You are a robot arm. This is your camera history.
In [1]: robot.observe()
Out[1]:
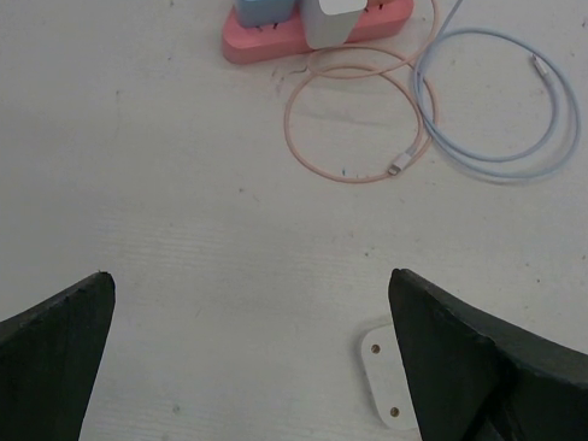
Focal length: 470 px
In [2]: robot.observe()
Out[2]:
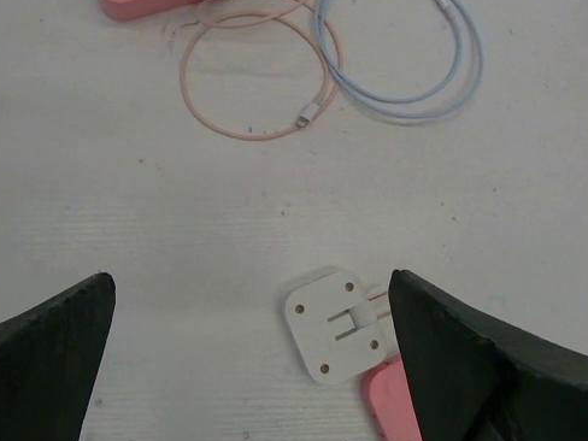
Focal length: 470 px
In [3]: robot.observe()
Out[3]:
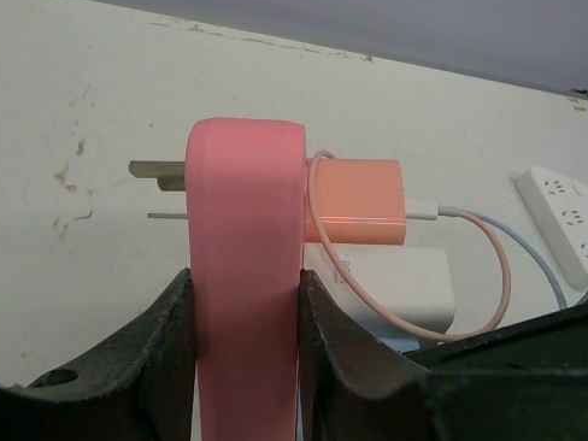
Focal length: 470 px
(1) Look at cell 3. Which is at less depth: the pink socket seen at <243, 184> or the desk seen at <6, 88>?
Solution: pink socket
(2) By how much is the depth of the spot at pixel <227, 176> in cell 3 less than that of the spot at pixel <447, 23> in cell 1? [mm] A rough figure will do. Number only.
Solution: 254
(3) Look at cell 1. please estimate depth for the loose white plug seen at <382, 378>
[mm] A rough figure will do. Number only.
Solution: 305
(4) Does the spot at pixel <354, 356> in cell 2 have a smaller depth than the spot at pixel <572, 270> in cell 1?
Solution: yes
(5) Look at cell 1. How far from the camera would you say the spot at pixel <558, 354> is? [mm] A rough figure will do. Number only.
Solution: 83
